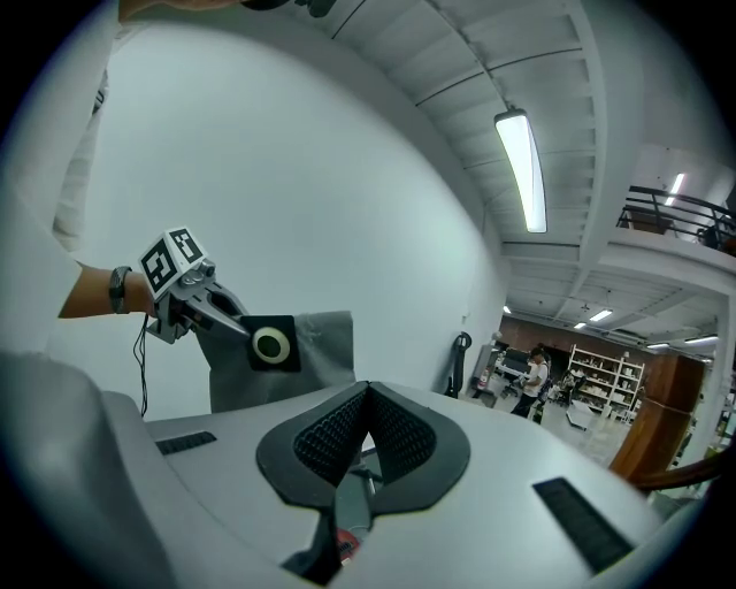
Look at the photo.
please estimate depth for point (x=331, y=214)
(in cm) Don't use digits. Sixty-six centimetres.
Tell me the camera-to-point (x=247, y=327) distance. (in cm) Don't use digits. Twenty-one centimetres.
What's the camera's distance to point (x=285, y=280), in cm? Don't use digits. Sixty centimetres.
